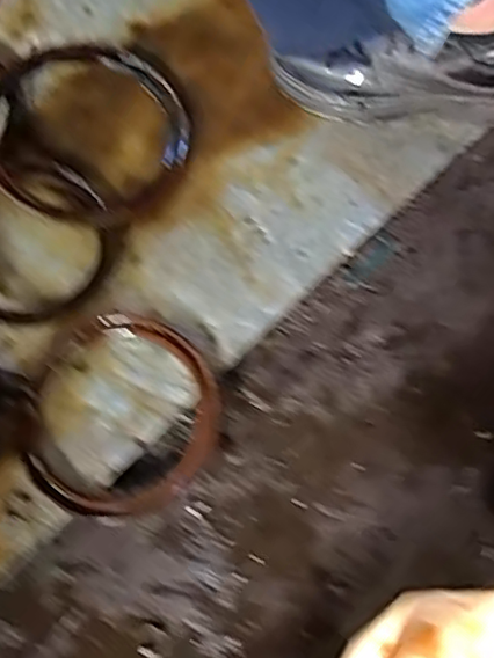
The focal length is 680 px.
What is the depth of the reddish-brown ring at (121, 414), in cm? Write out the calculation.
Opposite edges: (121, 312), (121, 517)
Actual size: about 16.6 cm
Size in the image = 517 - 312 = 205 px
Distance from the camera = focal length * actual size / size in the image = 680 * 16.6 / 205 = 55.1 cm
